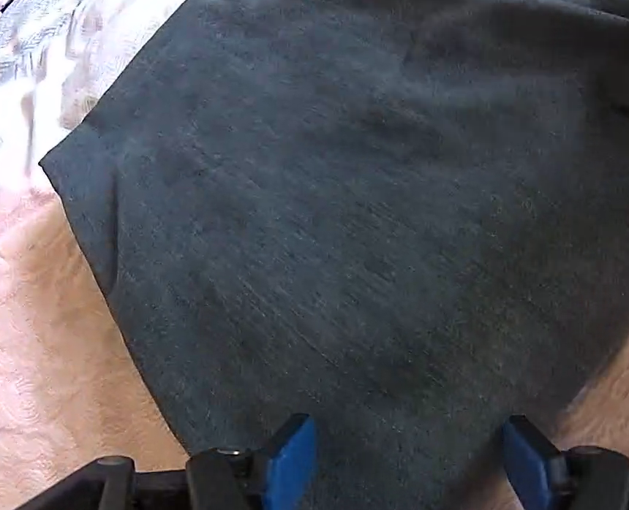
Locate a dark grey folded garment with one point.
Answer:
(407, 192)

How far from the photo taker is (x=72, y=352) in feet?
1.00

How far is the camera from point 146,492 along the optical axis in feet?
0.30

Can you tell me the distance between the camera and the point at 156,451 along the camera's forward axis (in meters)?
0.25

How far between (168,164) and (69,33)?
390 millimetres

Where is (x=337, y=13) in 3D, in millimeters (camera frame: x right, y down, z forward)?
(7, -118, 249)

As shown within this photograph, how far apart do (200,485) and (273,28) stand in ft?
0.77

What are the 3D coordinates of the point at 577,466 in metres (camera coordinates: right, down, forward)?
(0.048, 0.039, 0.087)

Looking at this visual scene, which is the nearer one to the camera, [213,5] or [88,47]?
[213,5]

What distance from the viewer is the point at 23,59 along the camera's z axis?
538 millimetres

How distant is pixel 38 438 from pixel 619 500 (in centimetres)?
31.9

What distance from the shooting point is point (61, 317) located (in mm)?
325

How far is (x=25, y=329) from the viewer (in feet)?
1.11

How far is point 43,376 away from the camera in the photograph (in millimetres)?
311

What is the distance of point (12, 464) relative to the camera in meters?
0.29

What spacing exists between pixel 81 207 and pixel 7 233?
199 mm

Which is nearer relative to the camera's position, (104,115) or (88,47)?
(104,115)
